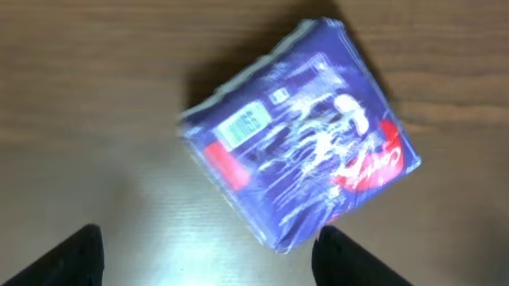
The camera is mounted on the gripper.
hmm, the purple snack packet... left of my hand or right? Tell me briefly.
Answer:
My answer: right.
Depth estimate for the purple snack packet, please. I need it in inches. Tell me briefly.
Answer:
The purple snack packet sits about 9.8 inches away.
